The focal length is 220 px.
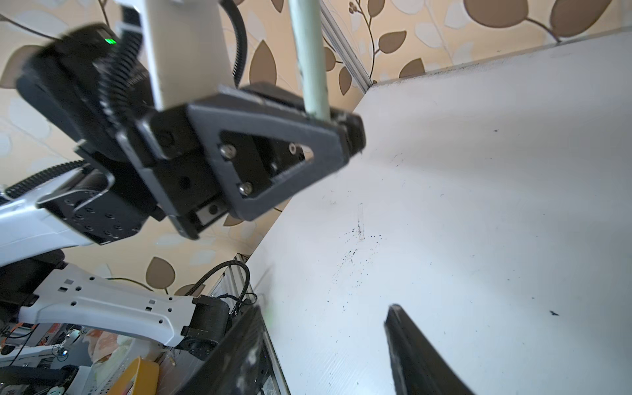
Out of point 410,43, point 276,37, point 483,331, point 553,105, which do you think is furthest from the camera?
point 276,37

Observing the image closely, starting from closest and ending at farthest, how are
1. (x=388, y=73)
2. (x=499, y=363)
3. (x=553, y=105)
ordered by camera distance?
(x=499, y=363)
(x=553, y=105)
(x=388, y=73)

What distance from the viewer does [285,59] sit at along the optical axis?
2.306ft

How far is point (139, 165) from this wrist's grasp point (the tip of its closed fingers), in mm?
118

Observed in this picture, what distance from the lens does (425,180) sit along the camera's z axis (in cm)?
40.7

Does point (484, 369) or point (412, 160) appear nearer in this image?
point (484, 369)

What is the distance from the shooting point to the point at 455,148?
1.318 ft

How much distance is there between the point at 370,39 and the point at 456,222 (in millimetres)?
592

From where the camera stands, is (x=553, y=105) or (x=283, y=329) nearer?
(x=553, y=105)

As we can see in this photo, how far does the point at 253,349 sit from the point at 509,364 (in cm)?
27.1

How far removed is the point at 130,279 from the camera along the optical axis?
638mm

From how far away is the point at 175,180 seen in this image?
0.122 m

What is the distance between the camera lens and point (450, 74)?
1.721ft

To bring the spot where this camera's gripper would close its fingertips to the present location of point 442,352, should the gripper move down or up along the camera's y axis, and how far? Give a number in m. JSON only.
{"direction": "down", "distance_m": 0.124}

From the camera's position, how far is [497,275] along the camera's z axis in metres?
0.265

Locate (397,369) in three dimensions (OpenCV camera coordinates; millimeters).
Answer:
(31, 66, 89)

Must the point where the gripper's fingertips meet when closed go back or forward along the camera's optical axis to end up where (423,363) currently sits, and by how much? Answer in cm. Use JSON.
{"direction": "back", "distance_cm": 3.0}

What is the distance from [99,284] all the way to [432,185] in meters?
0.559

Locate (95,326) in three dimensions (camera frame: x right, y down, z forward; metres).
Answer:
(-0.339, 0.186, 0.331)

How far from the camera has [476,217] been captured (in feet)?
1.033

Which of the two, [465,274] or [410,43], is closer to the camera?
[465,274]

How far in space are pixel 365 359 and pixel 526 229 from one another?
26.1 cm

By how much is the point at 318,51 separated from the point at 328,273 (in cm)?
40.8

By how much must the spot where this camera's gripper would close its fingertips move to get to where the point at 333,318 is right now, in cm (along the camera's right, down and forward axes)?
(2.1, 15.0, 28.4)

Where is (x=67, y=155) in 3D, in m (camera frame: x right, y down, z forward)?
(-0.595, -0.083, 0.518)

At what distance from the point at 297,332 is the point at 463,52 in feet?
2.224

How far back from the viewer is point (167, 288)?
69.1 cm
